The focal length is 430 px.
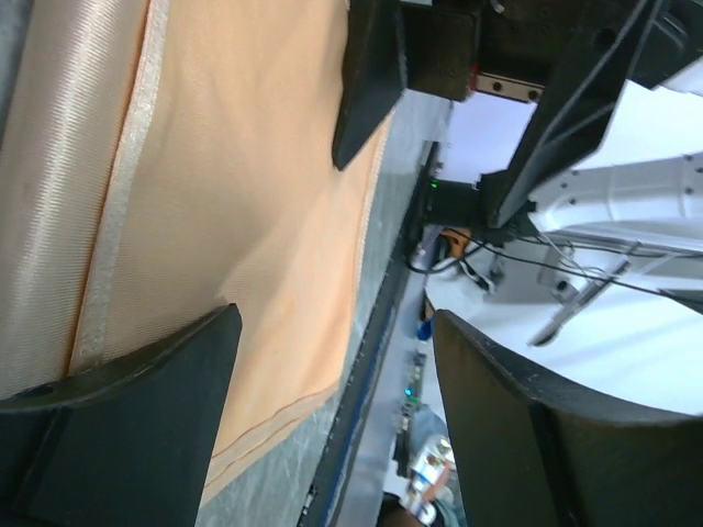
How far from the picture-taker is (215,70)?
123mm

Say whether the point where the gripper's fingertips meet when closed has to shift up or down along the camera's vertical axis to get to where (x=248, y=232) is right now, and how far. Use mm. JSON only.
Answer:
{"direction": "up", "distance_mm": 30}

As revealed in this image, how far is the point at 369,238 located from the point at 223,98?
231 millimetres

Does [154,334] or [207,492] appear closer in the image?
[154,334]

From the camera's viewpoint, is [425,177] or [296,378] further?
[425,177]

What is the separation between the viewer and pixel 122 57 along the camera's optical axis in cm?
9.2

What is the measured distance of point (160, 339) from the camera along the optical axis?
10.9 cm

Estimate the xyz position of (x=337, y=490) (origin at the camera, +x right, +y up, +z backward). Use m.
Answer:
(-0.011, -0.195, -0.371)

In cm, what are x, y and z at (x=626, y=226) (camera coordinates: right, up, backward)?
(50.3, 7.2, -77.4)

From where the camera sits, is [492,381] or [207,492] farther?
[207,492]

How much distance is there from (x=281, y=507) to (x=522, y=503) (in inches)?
8.81

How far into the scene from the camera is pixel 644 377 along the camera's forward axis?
4.157 feet

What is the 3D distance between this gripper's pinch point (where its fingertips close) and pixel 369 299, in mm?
244

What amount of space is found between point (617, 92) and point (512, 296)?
41.60 inches

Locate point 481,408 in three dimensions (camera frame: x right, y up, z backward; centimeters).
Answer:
(2.8, -3.1, -9.2)

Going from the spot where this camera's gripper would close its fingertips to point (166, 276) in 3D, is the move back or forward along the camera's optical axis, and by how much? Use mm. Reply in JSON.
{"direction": "back", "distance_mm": 32}

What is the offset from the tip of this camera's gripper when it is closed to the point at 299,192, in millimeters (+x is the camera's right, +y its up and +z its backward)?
(-17, 51, -45)

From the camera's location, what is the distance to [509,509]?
0.077m

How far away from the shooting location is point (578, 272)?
92.3cm

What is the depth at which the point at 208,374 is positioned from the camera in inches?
4.73

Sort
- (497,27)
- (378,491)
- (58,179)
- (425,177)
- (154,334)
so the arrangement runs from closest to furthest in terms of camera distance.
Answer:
(58,179), (154,334), (497,27), (425,177), (378,491)

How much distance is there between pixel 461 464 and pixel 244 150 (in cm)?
11.6

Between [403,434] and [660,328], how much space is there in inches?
29.43

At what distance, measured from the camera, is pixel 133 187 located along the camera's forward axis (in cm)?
10.0

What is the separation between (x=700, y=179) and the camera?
0.398 metres

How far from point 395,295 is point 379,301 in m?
0.078

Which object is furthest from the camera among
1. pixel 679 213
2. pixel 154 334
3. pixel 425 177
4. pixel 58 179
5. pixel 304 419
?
pixel 425 177
